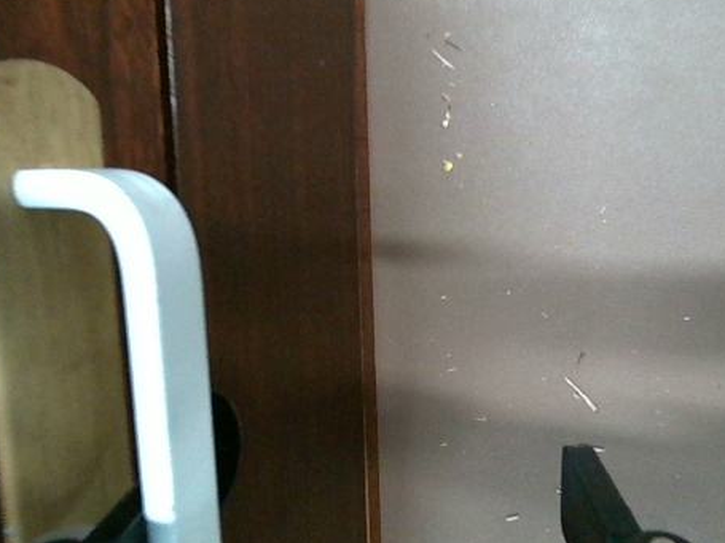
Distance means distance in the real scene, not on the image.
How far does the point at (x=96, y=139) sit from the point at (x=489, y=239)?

About 0.151 metres, straight-line.

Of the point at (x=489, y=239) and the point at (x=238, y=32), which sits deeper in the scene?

The point at (x=489, y=239) is further away.

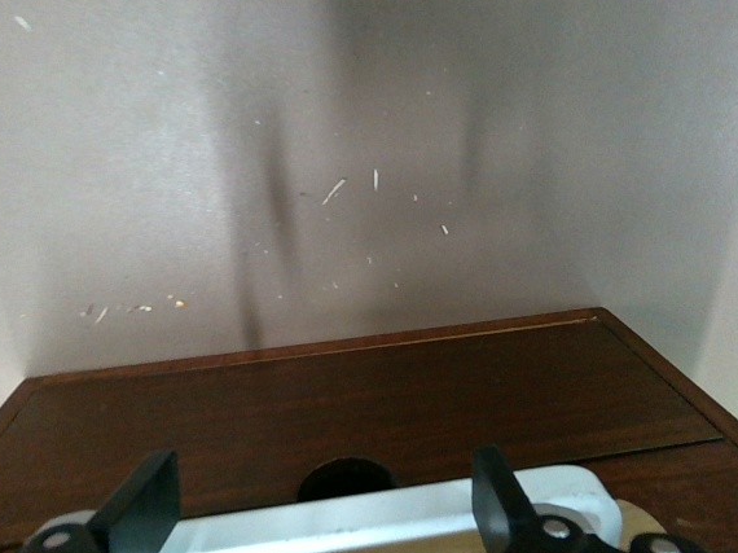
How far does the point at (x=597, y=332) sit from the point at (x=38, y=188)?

About 0.304 metres, straight-line.

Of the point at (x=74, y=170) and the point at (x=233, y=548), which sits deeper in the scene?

The point at (x=74, y=170) is further away.

